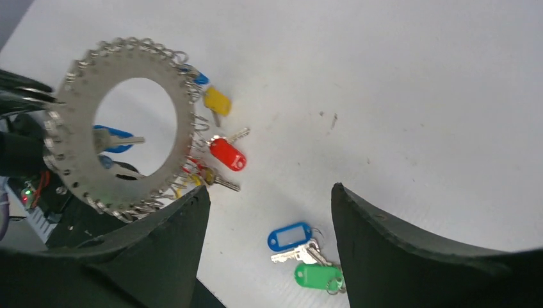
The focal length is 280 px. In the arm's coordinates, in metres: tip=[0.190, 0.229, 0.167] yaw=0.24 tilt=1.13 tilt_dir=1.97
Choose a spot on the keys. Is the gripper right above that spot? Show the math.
Keys: pixel (301, 257)
Going straight down, the gripper lands at: (316, 203)
Error right in the image ≈ -0.017 m
Error up in the image ≈ -0.056 m
Image right, in the arm's axes = (cos(yaw), sin(yaw)) = (cos(0.24), sin(0.24)) = (0.971, 0.238)
Image up, in the arm's axes = (-sin(yaw), cos(yaw)) = (-0.238, 0.971)
Move = error right · image right + error up · image up = -0.017 · (0.971, 0.238) + (-0.056) · (-0.238, 0.971) = (-0.003, -0.058) m
Target = tip + move = (0.190, 0.229) + (-0.003, -0.058) = (0.187, 0.171) m
Distance to move = √((-0.003)² + (-0.058)²) = 0.058 m
Lined up (within 0.02 m)? 0.058 ≥ 0.02, so no
